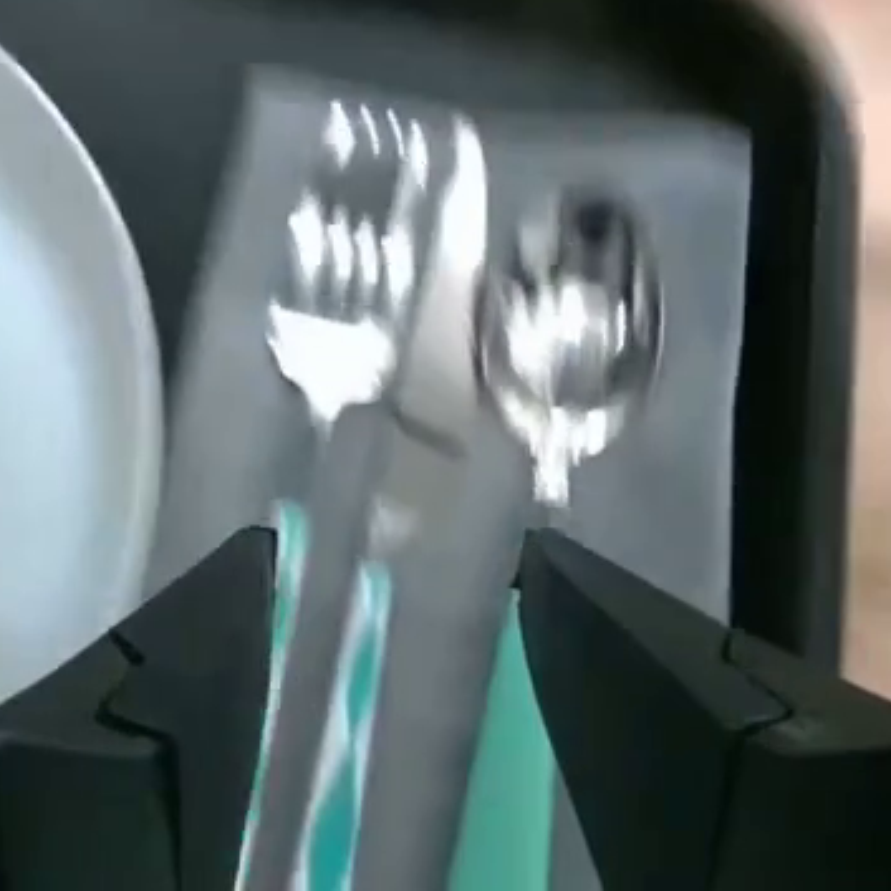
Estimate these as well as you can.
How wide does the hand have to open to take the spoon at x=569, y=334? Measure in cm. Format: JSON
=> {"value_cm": 4.0}
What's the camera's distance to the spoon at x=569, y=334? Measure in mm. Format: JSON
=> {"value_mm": 178}
